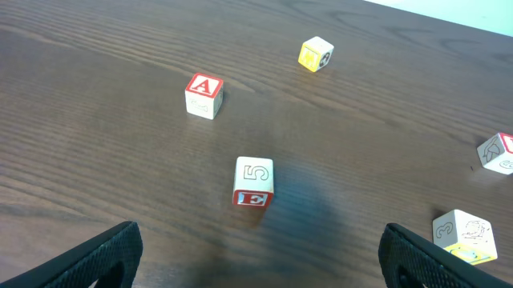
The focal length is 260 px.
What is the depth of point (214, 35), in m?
0.36
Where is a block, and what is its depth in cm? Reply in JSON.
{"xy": [462, 231], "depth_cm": 20.4}
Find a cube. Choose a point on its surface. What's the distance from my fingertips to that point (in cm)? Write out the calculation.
Where the fingertips would meet: pixel (256, 236), depth ≈ 9.5 cm
Cube: pixel (203, 90), depth ≈ 25.1 cm
Ahead = object depth - fingertip depth = 25.1 - 9.5 = 15.6 cm
Right of the fingertips ≈ -5.2 cm
Down from the fingertips ≈ -8.6 cm
Straight-line distance = √(ahead² + right² + down²) = √(15.6² + (-5.2)² + (-8.6)²) = 18.6 cm
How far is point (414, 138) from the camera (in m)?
0.30
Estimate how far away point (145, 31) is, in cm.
34.6
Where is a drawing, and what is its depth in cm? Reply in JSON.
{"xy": [446, 227], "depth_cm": 21.7}
